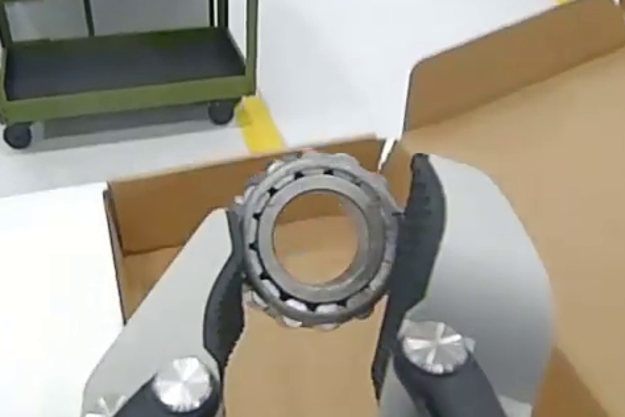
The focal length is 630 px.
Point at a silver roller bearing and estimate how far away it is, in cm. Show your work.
Position in the image: (298, 302)
Edge pixels: (317, 153), (317, 327)
Apparent size = 327 - 153 = 174 px
True size ≈ 3.4 cm
Distance from the camera = focal length × true size / apparent size = 630 × 3.4 / 174 = 12.3 cm
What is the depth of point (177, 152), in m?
1.54
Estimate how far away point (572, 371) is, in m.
0.32
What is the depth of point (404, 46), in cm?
193.9
